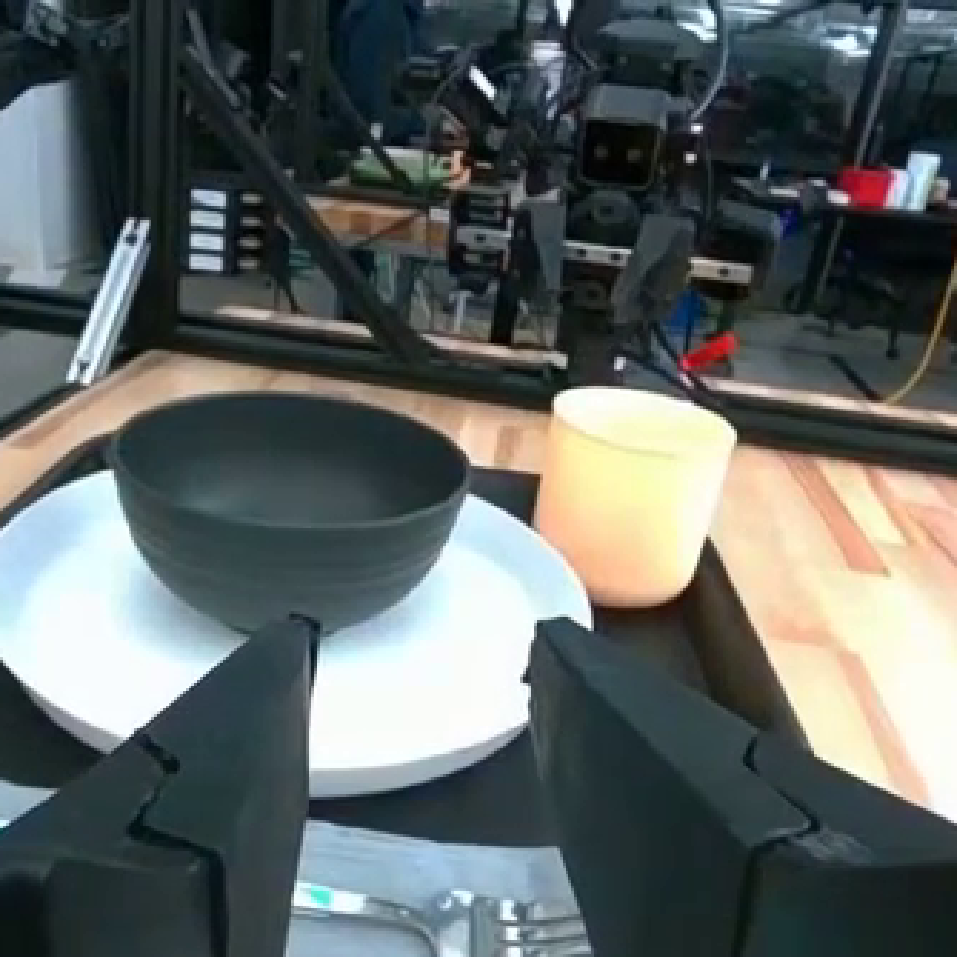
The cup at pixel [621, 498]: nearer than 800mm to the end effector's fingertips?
Yes.

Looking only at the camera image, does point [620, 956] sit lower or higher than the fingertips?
Lower.

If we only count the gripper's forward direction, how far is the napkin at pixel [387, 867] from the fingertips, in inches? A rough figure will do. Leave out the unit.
5

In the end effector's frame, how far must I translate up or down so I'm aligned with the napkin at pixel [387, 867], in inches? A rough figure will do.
down: 6

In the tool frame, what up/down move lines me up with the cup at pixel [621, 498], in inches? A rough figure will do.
down: 4

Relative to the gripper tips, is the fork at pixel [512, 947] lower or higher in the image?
Lower.

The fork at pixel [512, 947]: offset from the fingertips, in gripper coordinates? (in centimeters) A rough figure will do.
right: 4; down: 16; forward: 11

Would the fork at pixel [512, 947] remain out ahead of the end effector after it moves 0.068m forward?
Yes.

